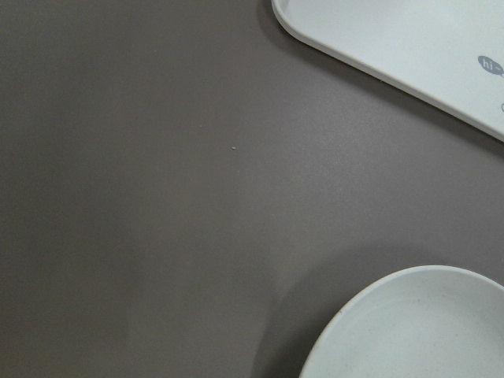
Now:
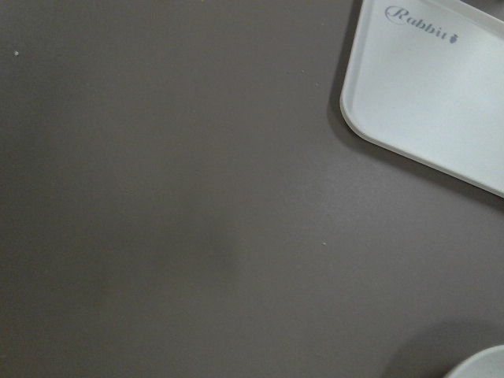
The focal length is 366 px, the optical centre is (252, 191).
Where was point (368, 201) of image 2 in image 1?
[294, 108]
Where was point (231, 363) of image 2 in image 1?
[98, 272]
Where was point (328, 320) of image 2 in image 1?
[230, 233]
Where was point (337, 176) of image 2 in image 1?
[259, 78]
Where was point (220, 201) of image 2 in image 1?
[107, 92]
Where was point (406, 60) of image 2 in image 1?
out of view
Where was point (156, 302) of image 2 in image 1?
[9, 197]
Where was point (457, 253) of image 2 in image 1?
[397, 173]
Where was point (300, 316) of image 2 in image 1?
[194, 227]
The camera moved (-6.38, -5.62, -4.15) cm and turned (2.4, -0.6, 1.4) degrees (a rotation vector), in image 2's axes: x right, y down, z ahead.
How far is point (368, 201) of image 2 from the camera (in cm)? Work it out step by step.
In image 1: (294, 108)
Lens distortion: small
With the camera's turn undone = (294, 108) rotated by (-2.4, 0.6, -1.4) degrees = (296, 123)
Parallax in y = 123 - 201 = -78 px
Pixels from centre = 123 - 191 = -68 px
Depth = (focal length * move down - pixels from centre * move ahead) / parallax = (366 * (-5.62) - (-68) * (-4.15)) / (-78) = (-2056.92 - 282.2) / (-78) = -2339.12 / (-78) = 30.0 cm
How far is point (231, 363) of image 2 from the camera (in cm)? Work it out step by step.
In image 1: (98, 272)
Lens distortion: small
With the camera's turn undone = (98, 272) rotated by (-2.4, 0.6, -1.4) degrees = (103, 292)
Parallax in x = 103 - 231 = -128 px
Pixels from centre = 103 - 252 = -149 px
Depth = (focal length * move right - pixels from centre * move ahead) / parallax = (366 * (-6.38) - (-149) * (-4.15)) / (-128) = (-2335.08 - 618.35) / (-128) = -2953.43 / (-128) = 23.1 cm
